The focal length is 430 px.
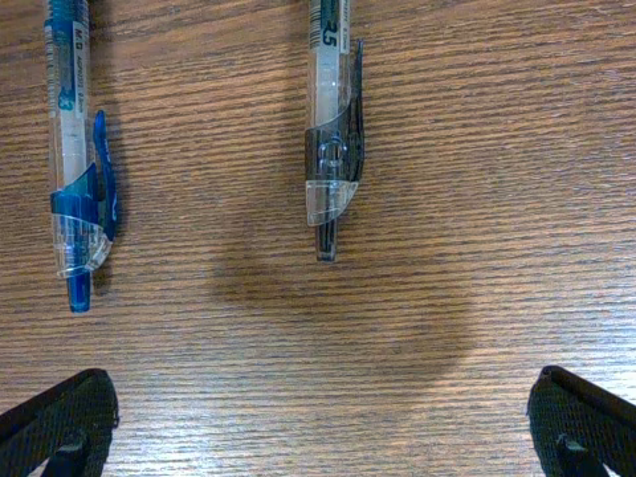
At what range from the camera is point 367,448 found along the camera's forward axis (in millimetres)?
118

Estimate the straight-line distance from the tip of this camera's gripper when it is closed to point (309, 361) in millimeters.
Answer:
24

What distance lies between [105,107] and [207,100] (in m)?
0.030

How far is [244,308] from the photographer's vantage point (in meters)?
0.121

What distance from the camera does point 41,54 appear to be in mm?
126

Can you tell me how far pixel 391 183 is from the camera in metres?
0.113

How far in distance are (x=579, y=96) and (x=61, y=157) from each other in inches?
5.32

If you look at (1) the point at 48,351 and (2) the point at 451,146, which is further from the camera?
(1) the point at 48,351

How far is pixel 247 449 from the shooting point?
0.123 m

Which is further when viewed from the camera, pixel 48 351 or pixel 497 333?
pixel 48 351

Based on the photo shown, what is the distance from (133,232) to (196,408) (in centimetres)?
5.4

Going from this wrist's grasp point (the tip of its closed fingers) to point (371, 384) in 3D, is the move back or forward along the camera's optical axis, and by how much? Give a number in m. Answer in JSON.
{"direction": "forward", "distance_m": 0.022}

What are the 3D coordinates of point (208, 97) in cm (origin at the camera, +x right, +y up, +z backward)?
(-3.0, 3.9, -11.9)

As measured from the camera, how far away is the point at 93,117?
123 millimetres

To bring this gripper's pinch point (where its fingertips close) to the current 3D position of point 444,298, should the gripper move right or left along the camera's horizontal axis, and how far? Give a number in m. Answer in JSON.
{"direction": "right", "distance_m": 0.031}

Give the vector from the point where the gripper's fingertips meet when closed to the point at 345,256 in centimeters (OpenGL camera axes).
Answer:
(0.5, 2.9, -2.1)

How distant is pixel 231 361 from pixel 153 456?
1.54 inches

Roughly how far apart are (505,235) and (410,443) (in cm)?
6.2

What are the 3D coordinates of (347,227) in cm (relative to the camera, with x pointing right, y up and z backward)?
(0.8, 0.3, -11.5)

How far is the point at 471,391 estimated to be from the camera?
0.113 m

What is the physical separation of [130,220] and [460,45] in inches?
3.99

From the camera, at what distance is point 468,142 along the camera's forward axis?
4.30 inches

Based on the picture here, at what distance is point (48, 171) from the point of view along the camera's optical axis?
0.128 meters

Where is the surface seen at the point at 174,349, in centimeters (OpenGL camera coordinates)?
(-4.1, -3.2, -12.5)
